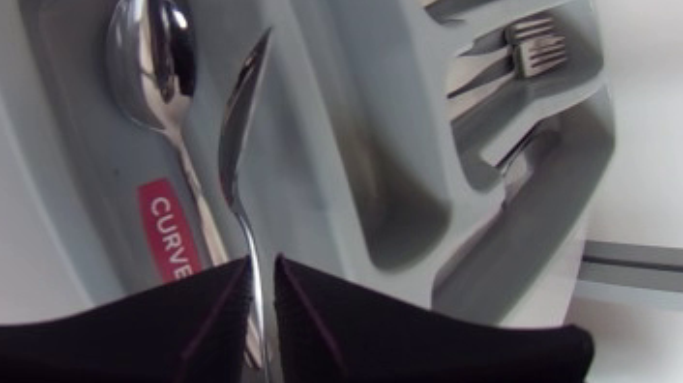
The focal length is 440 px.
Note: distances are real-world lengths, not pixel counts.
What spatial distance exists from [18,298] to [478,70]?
0.241 meters

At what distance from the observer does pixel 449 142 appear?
0.497 ft

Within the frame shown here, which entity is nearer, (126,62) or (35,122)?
(35,122)

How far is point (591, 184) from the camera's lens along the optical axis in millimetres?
270

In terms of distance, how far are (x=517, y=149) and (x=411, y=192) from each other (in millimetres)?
149

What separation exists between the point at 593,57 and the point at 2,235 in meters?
0.358

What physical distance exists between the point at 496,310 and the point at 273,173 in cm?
13.0

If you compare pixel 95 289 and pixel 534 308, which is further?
pixel 534 308

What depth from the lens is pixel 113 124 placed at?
4.33 inches

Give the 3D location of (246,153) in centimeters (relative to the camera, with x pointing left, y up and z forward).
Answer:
(2.8, 1.1, 12.8)

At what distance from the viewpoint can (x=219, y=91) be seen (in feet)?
0.392

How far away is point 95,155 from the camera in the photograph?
0.357ft

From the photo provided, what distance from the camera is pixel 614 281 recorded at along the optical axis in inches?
16.39

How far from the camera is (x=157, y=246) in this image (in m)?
0.123

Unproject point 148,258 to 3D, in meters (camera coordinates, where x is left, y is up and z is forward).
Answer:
(0.057, -0.021, 0.121)

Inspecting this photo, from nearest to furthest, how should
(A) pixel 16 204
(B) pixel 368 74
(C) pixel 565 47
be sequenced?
(A) pixel 16 204
(B) pixel 368 74
(C) pixel 565 47

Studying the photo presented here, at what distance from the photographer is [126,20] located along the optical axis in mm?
99

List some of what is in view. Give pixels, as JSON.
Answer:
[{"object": "spoon", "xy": [242, 138]}]
